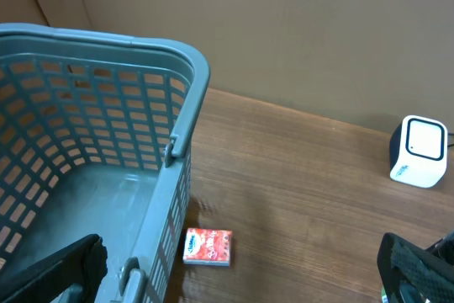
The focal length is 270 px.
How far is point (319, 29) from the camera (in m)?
0.544
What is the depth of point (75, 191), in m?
0.469
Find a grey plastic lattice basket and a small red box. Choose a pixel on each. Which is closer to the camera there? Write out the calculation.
Grey plastic lattice basket: pixel (82, 92), depth ≈ 38.0 cm
Small red box: pixel (207, 243), depth ≈ 43.0 cm
Comparison: 38.0 < 43.0
Answer: grey plastic lattice basket
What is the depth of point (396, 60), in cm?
54.4
